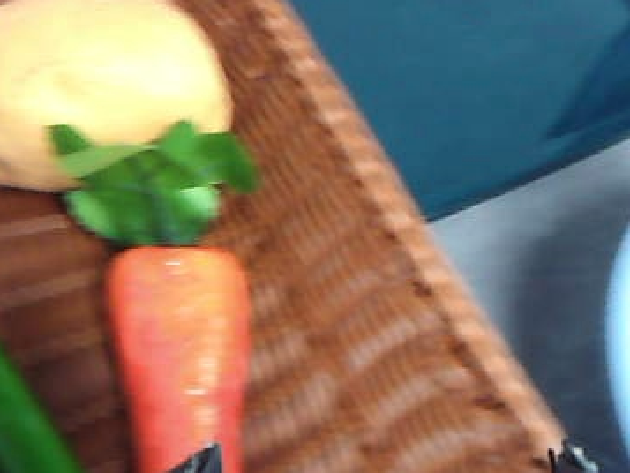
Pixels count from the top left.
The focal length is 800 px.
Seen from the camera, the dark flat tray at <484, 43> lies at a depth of 415mm.
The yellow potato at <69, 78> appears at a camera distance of 253mm.
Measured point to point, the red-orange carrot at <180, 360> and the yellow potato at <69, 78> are 90mm apart.
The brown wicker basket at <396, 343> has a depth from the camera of 267mm.
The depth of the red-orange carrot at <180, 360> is 241mm.
